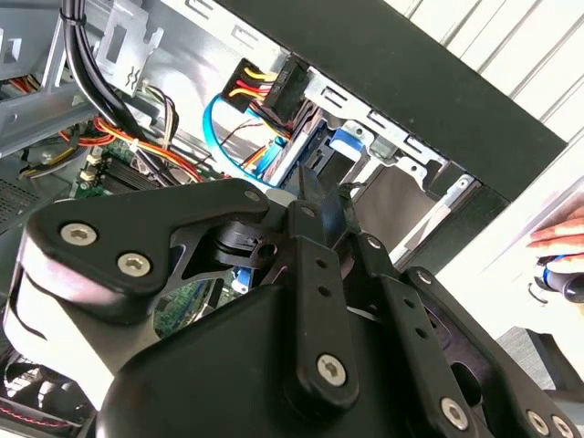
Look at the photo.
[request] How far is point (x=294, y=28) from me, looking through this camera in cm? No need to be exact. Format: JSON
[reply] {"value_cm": 15}
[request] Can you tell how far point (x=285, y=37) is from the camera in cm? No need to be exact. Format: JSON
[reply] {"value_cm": 15}
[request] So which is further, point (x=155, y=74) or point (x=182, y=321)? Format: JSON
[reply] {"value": "point (x=182, y=321)"}
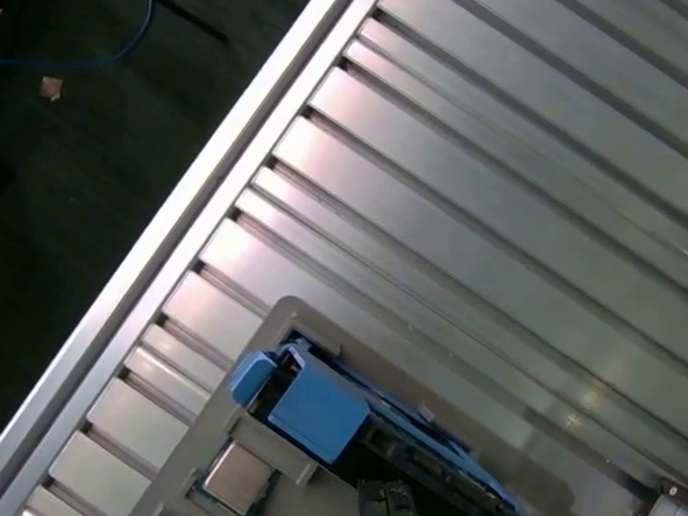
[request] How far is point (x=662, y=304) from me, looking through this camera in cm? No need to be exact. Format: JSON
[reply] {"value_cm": 33}
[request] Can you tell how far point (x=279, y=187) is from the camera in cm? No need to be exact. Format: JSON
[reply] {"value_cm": 33}
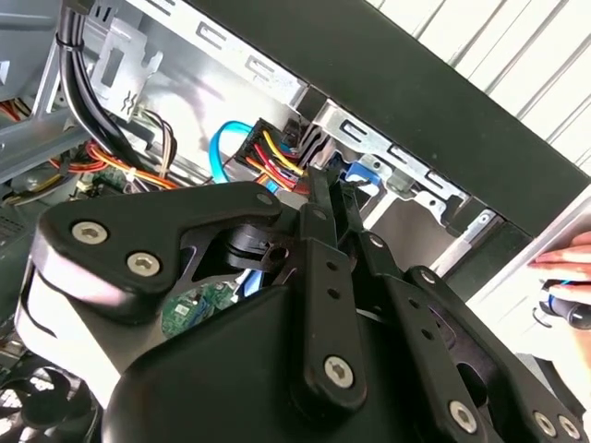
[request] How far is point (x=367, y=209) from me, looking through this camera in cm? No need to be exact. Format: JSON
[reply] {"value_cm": 19}
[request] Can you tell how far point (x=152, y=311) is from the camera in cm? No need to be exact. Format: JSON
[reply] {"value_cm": 7}
